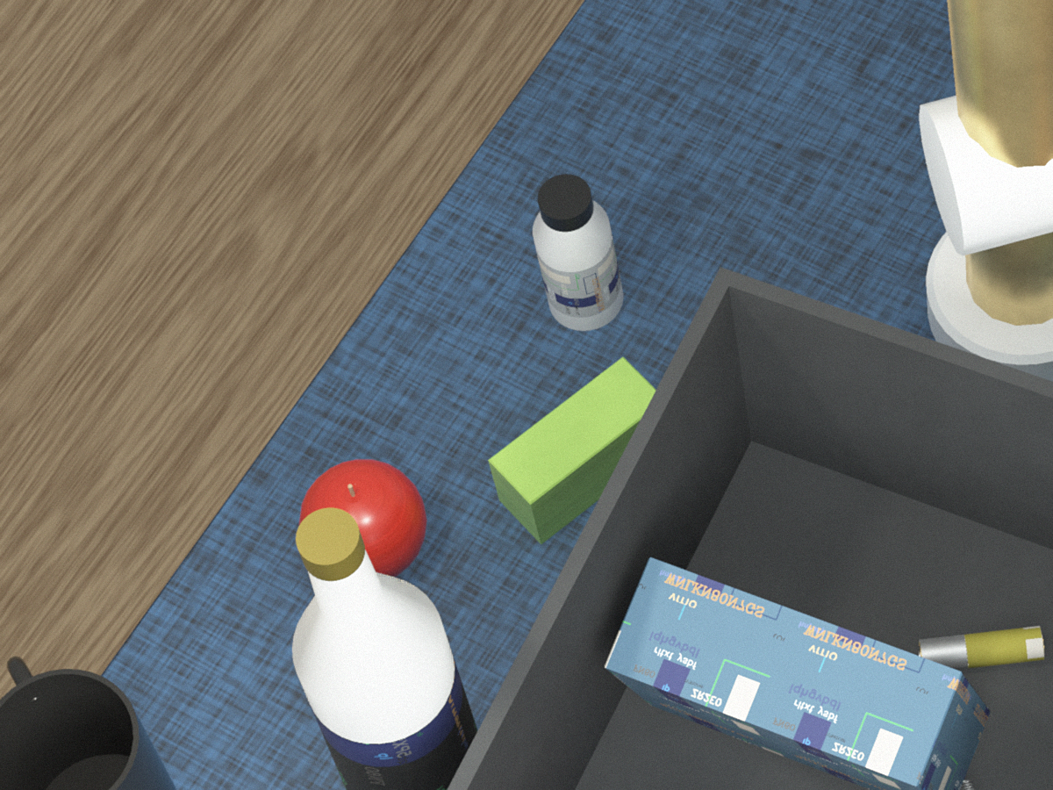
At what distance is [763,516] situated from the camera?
1950 mm

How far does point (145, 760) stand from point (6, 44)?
5.226ft

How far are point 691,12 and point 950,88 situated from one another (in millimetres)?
167

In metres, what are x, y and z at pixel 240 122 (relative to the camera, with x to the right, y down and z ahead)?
(-0.262, -0.250, 3.225)

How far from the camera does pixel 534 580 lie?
1.951 m

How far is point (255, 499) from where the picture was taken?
1.999 metres

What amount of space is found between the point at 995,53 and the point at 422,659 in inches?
16.42

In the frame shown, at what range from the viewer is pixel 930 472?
190.6cm

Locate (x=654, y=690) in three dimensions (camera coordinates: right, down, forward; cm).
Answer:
(6.6, 15.2, 180.9)

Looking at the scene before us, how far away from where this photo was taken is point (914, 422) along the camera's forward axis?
1.865 m

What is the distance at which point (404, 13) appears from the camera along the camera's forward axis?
3.264m

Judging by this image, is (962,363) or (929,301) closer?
(962,363)

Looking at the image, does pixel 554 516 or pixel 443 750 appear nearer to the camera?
pixel 443 750

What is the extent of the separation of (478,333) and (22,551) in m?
1.086

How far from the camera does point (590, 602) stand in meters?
1.792

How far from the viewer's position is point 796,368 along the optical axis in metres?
1.875

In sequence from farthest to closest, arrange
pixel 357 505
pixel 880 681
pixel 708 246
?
1. pixel 708 246
2. pixel 357 505
3. pixel 880 681
